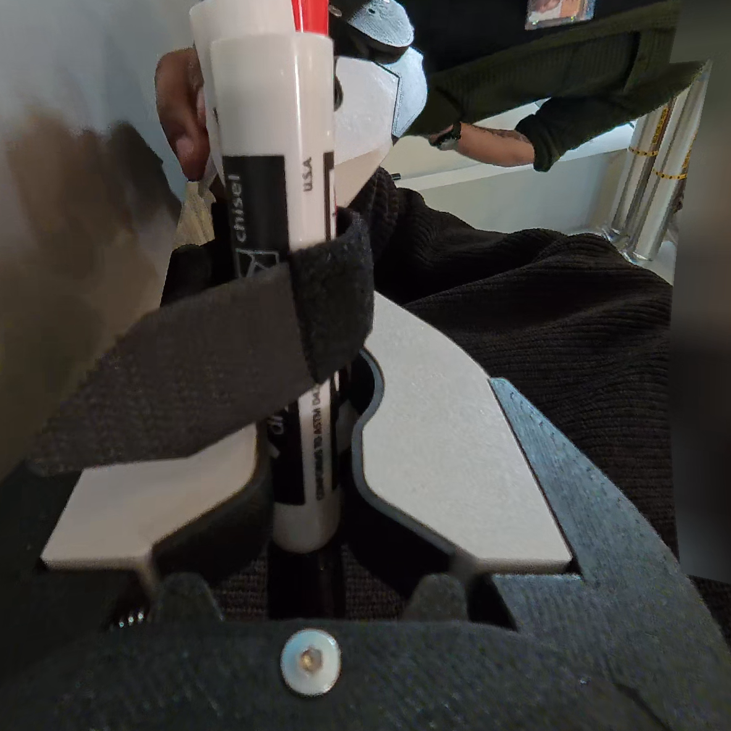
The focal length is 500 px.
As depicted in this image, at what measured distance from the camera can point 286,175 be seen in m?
0.071

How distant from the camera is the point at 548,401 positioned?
299 mm

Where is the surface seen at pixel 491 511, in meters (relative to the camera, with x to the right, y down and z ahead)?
(0.017, 0.020, 0.073)

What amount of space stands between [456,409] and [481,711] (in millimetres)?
46

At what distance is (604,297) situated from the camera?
359 millimetres

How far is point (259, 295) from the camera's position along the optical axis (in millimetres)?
69

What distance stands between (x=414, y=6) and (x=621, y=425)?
89.1 cm

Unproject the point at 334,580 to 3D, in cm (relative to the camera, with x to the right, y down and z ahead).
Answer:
(-0.7, 4.5, 10.9)

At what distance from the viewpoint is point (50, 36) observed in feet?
0.501

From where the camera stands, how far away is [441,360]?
10.0 centimetres

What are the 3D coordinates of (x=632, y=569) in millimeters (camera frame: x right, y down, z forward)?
(33, 25, 69)

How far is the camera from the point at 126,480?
0.237 ft

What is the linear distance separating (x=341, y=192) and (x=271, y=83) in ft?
0.288

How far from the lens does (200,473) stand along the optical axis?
0.074 meters

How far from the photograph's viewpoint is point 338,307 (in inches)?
3.06
